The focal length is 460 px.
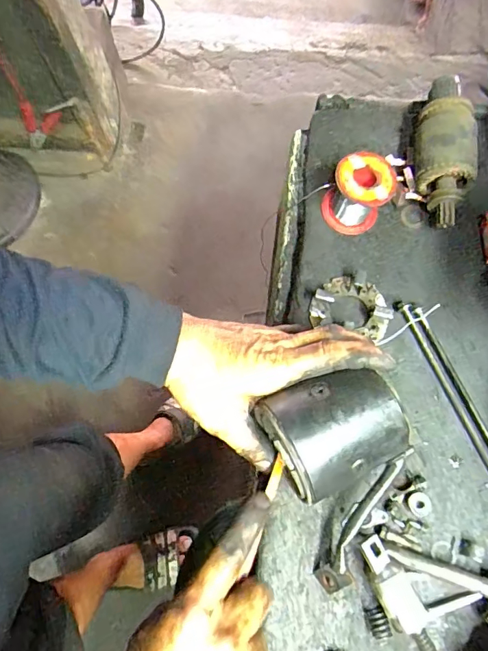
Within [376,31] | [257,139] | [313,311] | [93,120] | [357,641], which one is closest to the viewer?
[357,641]

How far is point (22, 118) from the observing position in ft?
4.07

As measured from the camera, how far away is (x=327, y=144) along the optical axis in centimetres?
46.6

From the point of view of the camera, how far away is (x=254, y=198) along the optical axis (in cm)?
139.1

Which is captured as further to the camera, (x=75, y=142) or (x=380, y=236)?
(x=75, y=142)

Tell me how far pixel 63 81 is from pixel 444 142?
104.5 centimetres

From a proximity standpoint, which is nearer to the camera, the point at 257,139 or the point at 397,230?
the point at 397,230

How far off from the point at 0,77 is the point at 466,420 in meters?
1.29

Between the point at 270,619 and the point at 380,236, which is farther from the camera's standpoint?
the point at 380,236

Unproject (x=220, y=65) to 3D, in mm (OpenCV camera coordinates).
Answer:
(-91, -998, 1751)

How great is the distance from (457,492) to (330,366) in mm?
153

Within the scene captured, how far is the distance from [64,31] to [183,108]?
50.8 centimetres

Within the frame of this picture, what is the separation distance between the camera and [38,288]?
295mm

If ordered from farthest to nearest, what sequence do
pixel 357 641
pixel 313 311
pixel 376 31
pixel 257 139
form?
pixel 376 31 > pixel 257 139 > pixel 313 311 > pixel 357 641

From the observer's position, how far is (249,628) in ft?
0.94

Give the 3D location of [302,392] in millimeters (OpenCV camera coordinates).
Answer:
(40, 47, 315)

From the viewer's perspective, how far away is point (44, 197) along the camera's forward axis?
1.37 metres

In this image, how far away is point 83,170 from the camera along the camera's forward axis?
4.531 ft

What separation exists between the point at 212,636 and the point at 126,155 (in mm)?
1366

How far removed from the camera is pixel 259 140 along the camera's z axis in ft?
4.67

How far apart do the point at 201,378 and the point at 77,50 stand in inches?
40.98

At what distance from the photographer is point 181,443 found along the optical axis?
41.71 inches

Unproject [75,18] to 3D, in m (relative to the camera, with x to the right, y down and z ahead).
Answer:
(-0.397, -0.720, 1.072)
